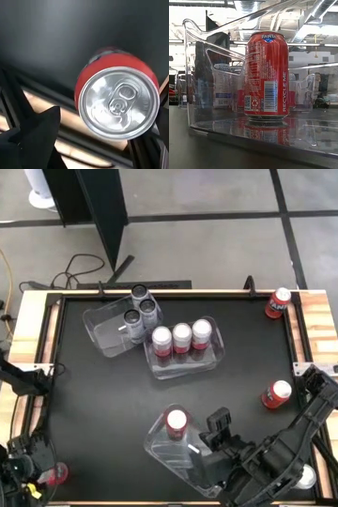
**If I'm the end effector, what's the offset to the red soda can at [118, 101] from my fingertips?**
Right: 0.7 centimeters, up: 1.0 centimeters and back: 0.3 centimeters

